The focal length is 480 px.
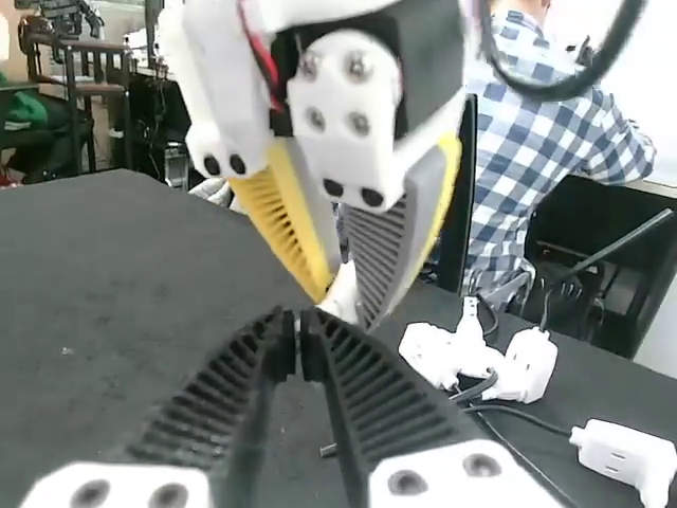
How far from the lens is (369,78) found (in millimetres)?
100

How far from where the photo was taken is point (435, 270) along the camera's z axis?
2.106ft

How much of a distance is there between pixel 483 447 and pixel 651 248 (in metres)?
1.09

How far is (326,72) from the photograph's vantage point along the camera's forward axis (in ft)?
0.34

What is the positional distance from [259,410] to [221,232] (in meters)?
0.48

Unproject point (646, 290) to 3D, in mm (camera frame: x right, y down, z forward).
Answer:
(648, 87, 993)

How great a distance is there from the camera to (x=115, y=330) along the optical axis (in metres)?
0.37

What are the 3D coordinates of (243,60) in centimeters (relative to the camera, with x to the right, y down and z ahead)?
(-2.2, -4.6, 11.8)

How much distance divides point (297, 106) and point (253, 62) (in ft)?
0.06

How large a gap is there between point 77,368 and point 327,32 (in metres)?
0.31

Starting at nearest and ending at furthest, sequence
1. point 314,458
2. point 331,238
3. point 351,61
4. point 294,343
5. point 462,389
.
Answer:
point 351,61 < point 294,343 < point 331,238 < point 314,458 < point 462,389

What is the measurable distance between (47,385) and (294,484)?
175 mm

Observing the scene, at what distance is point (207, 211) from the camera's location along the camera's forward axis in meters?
0.62

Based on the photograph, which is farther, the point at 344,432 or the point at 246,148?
the point at 246,148

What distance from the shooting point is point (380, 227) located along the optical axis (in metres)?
0.14

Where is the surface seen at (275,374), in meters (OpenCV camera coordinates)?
(-0.014, 0.030, 0.114)

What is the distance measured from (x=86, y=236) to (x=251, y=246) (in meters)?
0.17

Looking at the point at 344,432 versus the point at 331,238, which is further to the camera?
the point at 331,238

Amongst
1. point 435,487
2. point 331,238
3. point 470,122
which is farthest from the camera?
point 470,122

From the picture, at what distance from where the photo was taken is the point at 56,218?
0.54m

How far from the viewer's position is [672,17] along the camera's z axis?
106.0cm

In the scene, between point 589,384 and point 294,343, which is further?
point 589,384

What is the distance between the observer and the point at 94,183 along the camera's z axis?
0.66 meters
